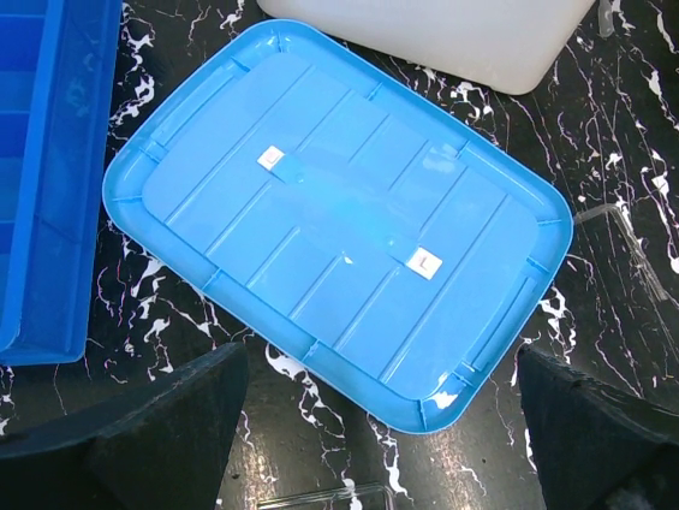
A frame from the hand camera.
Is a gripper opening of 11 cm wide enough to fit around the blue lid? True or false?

false

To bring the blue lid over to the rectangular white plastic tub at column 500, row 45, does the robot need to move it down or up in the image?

up

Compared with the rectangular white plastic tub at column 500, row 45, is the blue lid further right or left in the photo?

left

